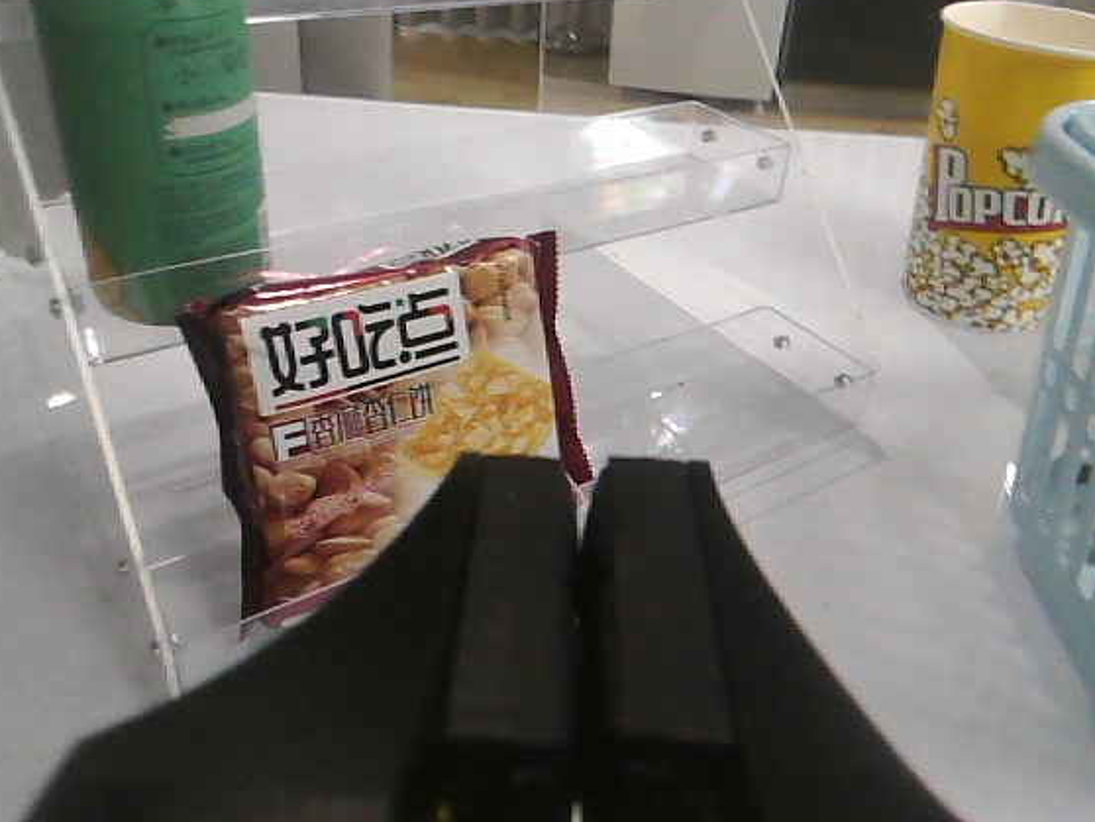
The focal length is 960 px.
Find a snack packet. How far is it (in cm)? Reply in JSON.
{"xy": [354, 381], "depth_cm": 33.8}
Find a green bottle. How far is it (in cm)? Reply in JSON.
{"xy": [140, 18], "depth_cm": 30.1}
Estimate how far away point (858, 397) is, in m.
0.53
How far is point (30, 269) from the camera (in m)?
0.58
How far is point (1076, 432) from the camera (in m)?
0.37
